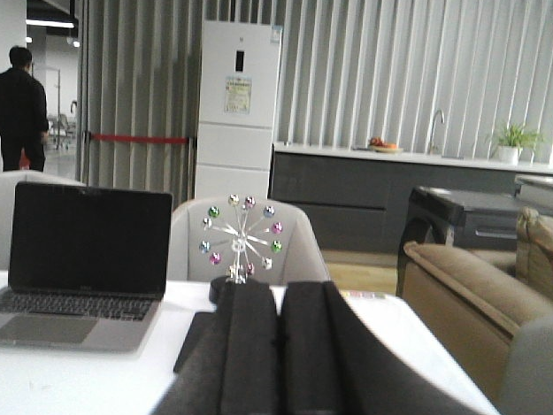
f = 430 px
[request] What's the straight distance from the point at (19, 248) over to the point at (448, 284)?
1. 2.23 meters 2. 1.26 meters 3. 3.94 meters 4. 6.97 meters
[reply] 2
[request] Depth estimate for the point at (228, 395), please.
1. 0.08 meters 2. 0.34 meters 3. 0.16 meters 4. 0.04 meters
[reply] 1
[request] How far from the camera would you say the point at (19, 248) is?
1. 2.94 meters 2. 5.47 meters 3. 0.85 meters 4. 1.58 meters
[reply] 3
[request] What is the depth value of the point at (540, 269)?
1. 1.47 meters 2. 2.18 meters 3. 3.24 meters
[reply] 1
